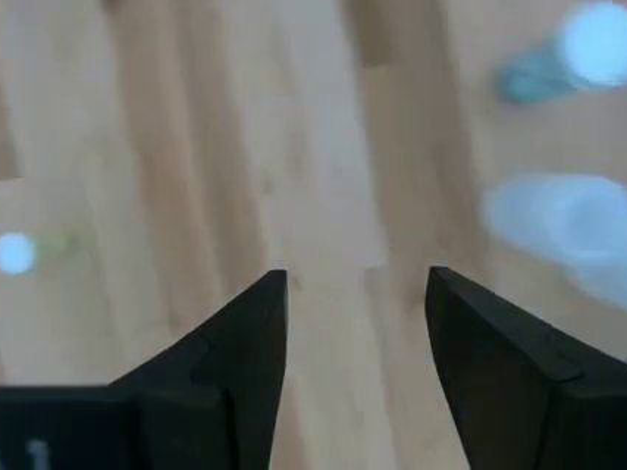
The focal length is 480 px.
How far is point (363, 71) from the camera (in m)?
0.359
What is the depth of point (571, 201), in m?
0.157
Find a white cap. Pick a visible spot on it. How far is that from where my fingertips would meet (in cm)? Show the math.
Where the fingertips would meet: pixel (359, 290), depth ≈ 10.9 cm
White cap: pixel (605, 34), depth ≈ 15.2 cm
Forward = object depth - fingertip depth = 15.2 - 10.9 = 4.3 cm
Right of the fingertips ≈ 8.3 cm
Down from the fingertips ≈ -7.5 cm
Straight-line distance = sqrt(forward^2 + right^2 + down^2) = sqrt(4.3^2 + 8.3^2 + (-7.5)^2) = 12.0 cm
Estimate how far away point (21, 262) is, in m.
0.305
